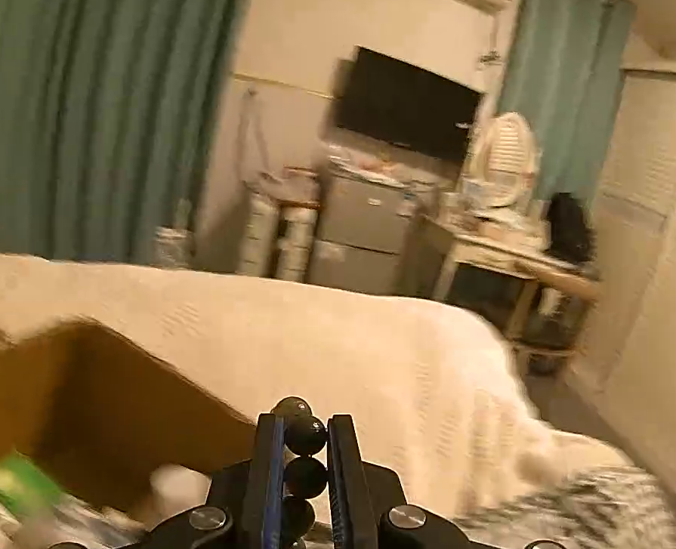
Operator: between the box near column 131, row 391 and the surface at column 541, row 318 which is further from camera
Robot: the surface at column 541, row 318
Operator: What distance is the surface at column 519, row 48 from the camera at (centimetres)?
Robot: around 224.4 centimetres
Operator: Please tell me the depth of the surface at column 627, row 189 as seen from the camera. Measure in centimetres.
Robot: around 234.9 centimetres
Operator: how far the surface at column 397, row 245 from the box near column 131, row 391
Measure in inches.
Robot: around 74.9 inches
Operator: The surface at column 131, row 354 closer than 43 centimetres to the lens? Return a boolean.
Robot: true
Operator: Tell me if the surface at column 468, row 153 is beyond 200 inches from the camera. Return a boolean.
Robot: false
